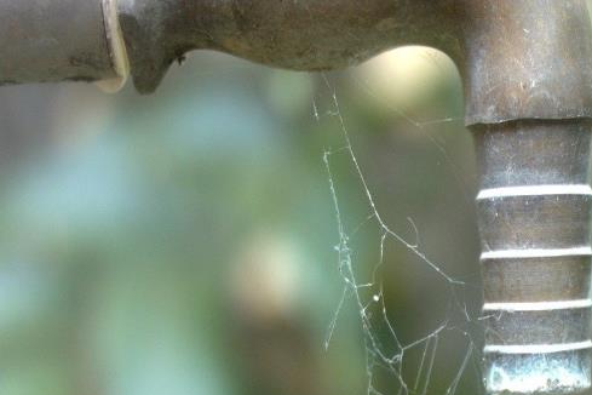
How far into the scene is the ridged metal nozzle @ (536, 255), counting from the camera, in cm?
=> 25.7 cm
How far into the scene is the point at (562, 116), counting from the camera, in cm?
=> 26.0 cm
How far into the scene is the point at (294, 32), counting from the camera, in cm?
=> 25.5 cm
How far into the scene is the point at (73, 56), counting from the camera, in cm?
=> 25.3 cm
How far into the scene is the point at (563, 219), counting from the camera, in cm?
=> 26.0 cm
